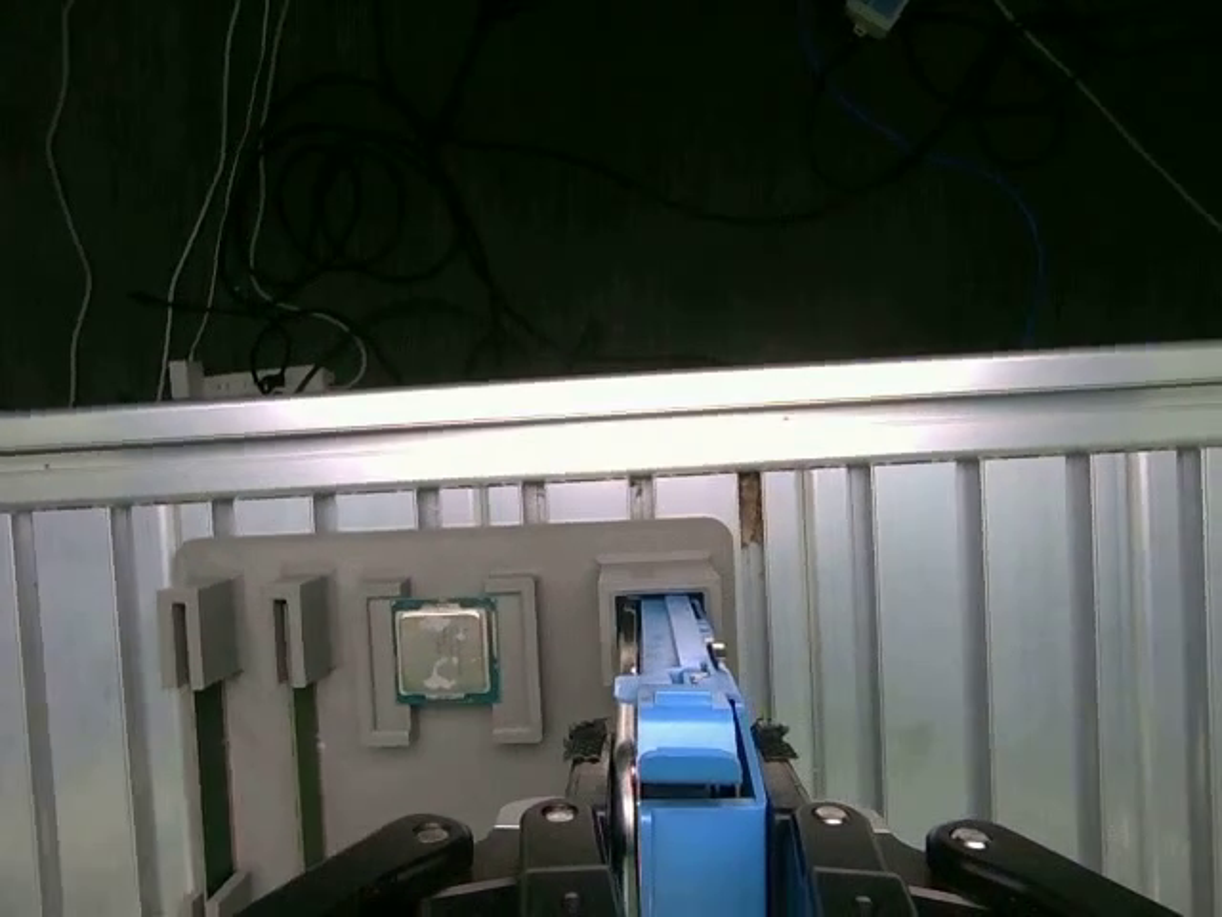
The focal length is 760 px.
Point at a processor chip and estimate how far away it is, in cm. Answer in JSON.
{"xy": [443, 635], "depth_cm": 26.2}
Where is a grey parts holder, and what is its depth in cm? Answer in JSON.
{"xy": [291, 621], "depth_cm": 25.4}
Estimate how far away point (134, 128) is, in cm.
112.9
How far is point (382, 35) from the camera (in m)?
1.096
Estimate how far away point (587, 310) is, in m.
1.097
